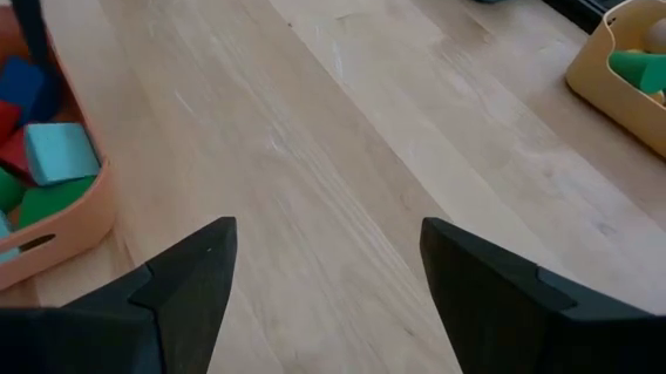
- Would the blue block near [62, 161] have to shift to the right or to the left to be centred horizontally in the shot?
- right
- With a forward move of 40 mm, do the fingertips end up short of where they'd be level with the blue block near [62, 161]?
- yep
